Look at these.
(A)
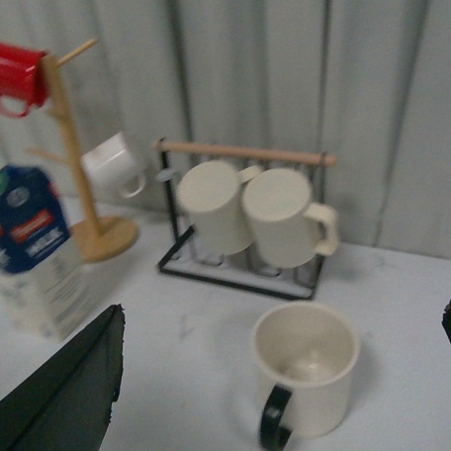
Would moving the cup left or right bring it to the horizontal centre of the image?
left
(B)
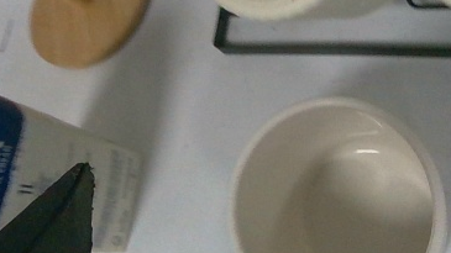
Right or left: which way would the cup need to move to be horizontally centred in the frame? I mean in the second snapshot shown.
left
